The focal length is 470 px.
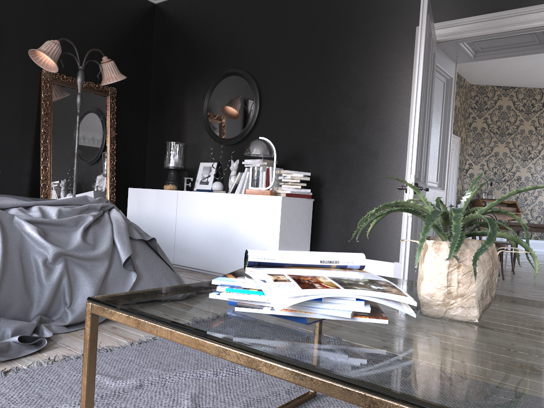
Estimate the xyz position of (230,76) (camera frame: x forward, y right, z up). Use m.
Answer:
(5.75, -0.51, 1.68)

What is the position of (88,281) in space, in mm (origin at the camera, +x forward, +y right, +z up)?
(2922, -1139, -421)

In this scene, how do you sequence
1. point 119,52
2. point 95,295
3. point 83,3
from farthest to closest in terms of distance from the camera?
point 119,52 > point 83,3 > point 95,295

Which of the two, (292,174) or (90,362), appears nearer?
(90,362)

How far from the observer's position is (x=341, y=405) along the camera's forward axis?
1944 mm

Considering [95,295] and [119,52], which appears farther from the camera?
[119,52]

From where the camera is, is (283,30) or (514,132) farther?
(514,132)

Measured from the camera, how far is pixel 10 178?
5305 millimetres

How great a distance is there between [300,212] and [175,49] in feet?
10.5

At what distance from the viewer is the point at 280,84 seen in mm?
5316

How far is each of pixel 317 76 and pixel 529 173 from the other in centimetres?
830

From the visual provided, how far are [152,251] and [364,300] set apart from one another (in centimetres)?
269

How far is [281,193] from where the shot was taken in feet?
15.7

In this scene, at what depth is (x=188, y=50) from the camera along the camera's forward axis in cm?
626

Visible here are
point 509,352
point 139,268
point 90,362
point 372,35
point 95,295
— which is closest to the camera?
point 509,352

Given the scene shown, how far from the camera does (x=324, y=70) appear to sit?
16.3ft

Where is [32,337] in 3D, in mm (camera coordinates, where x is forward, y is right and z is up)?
(2395, -1217, -632)

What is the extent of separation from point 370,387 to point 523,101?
12.2m

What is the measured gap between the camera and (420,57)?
3.30 meters

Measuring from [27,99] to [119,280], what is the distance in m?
3.38

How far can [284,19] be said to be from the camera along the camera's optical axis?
17.4 ft

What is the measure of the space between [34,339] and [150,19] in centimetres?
543

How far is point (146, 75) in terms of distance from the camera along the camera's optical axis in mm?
6654
